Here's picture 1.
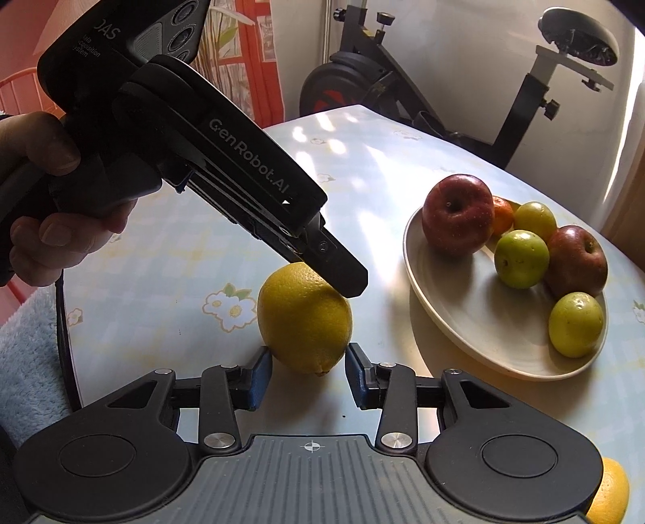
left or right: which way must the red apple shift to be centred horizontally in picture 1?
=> left
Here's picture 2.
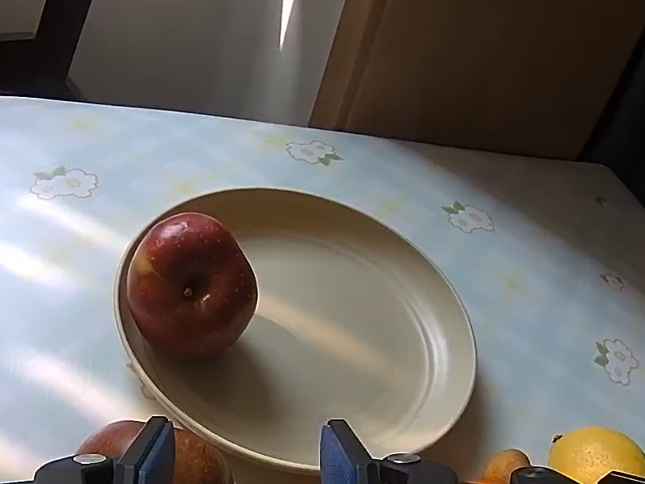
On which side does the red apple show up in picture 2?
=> left
